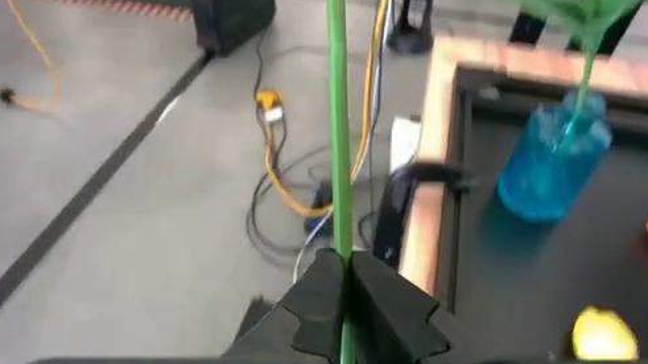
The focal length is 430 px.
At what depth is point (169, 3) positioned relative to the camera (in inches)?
98.76

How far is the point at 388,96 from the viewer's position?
193.3 centimetres

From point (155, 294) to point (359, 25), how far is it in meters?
1.71

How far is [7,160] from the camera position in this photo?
5.186 feet

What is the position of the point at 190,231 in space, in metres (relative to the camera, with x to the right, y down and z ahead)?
(-0.443, 0.164, 1.397)

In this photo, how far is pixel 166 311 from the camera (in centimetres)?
119.9

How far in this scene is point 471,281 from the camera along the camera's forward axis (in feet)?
1.13

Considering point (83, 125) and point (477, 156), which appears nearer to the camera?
point (477, 156)

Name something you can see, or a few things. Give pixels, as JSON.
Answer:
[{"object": "thin green stem", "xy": [341, 238]}]

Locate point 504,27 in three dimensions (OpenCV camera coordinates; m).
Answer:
(0.992, -0.852, 2.403)

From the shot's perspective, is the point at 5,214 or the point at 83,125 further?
the point at 83,125

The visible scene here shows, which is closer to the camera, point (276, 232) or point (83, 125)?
point (276, 232)

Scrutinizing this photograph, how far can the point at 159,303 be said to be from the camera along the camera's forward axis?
1.21m

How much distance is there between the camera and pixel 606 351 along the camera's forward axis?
281mm

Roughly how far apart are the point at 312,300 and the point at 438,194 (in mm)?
338

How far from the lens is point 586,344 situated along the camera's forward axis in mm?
288

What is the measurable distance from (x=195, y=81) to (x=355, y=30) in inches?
34.06

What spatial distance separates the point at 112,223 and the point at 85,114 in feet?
2.16
